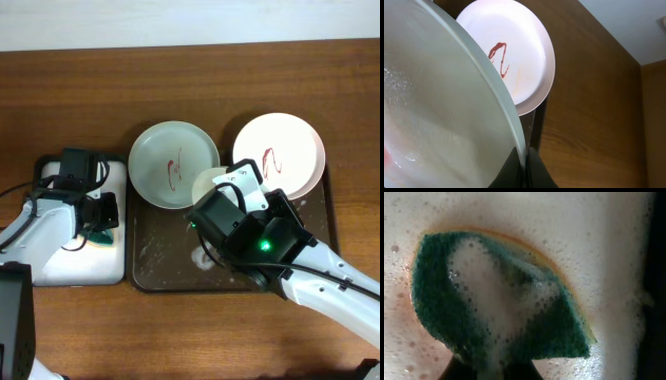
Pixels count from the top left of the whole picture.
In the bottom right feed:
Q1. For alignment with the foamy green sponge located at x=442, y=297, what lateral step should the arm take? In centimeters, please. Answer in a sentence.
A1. I need to move sideways to line up with the foamy green sponge located at x=442, y=297, and the move is 1.7 cm left.

